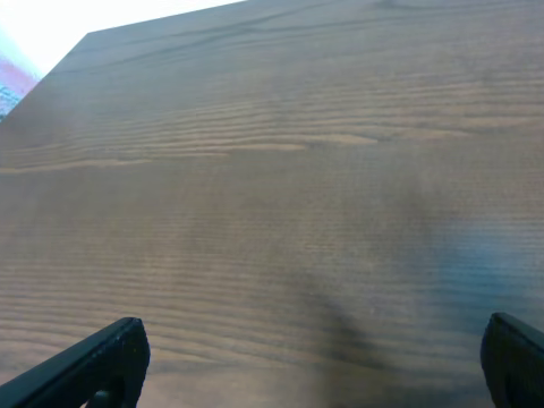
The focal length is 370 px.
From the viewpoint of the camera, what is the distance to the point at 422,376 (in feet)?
0.600

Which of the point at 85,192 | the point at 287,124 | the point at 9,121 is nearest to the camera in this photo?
the point at 287,124

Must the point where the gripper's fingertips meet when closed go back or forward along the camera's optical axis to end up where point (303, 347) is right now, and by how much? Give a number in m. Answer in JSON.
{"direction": "forward", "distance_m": 0.118}

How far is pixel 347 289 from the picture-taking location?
0.740 ft

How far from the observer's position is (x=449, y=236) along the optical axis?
225 millimetres

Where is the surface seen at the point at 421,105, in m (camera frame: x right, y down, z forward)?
(0.130, -0.085, 0.309)

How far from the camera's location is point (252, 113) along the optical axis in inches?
14.78

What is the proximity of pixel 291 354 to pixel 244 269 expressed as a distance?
7.0 centimetres

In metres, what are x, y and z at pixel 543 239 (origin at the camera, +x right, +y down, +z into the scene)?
(0.163, 0.021, 0.205)

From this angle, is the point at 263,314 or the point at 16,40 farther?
the point at 16,40

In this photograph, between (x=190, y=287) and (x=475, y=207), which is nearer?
(x=475, y=207)

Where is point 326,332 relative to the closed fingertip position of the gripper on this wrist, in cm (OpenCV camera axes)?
(2.4, 4.1, 11.8)

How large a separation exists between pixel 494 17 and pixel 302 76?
209mm

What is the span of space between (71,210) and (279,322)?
0.243 m

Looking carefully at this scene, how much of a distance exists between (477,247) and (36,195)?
410 mm

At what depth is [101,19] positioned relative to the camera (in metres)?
0.686

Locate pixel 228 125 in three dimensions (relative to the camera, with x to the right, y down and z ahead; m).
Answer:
(-0.043, -0.079, 0.374)

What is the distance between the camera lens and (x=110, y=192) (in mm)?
362

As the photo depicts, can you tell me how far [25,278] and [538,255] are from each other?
381 mm

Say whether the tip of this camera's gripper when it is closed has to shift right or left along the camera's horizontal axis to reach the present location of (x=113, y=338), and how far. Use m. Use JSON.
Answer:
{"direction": "left", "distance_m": 0.045}

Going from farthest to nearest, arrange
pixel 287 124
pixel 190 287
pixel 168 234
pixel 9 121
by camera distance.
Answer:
pixel 9 121 → pixel 287 124 → pixel 168 234 → pixel 190 287

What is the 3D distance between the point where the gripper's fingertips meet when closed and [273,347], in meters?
0.134

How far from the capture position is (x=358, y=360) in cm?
19.8

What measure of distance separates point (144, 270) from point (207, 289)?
0.196 feet

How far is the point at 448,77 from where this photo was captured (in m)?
0.322

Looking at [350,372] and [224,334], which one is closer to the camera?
[350,372]

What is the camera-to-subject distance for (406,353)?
0.630 feet
